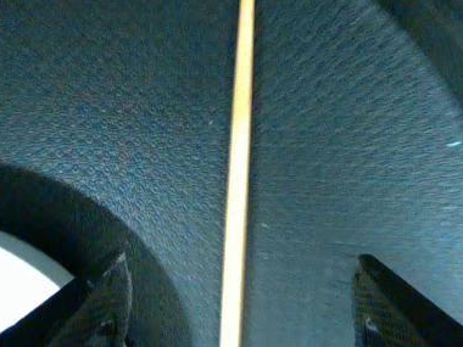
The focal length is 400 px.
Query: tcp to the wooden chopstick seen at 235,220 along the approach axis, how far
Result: 0.057 m
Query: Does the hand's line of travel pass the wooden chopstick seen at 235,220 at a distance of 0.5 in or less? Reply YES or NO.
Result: NO
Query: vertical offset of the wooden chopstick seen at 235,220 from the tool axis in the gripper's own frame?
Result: down: 0.029 m
